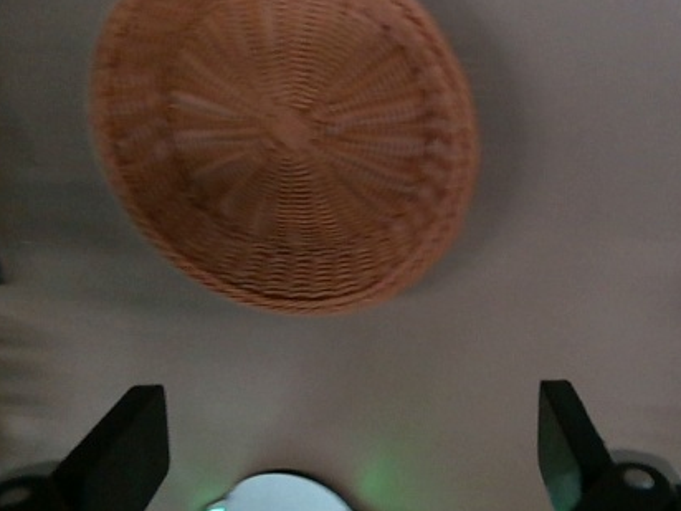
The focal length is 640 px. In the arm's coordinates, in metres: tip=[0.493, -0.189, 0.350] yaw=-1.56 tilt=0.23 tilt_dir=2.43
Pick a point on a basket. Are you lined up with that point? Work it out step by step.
Basket: pixel (286, 136)
Going straight down, the gripper lands at: (488, 94)
Offset right in the picture ≈ -0.157 m
Offset up in the picture ≈ -0.034 m
Picture right, in the arm's axes = (cos(yaw), sin(yaw)) = (cos(-1.56), sin(-1.56)) = (0.011, -1.000)
Picture up, in the arm's axes = (-sin(yaw), cos(yaw)) = (1.000, 0.011)
Move = offset right × picture right + offset up × picture up = -0.157 × (0.011, -1.000) + (-0.034) × (1.000, 0.011) = (-0.036, 0.157) m
Target = tip + move = (0.493, -0.189) + (-0.036, 0.157) = (0.457, -0.032) m
Distance to move = √((-0.036)² + 0.157²) = 0.161 m
Lined up (within 0.02 m)? 0.161 ≥ 0.02, so no
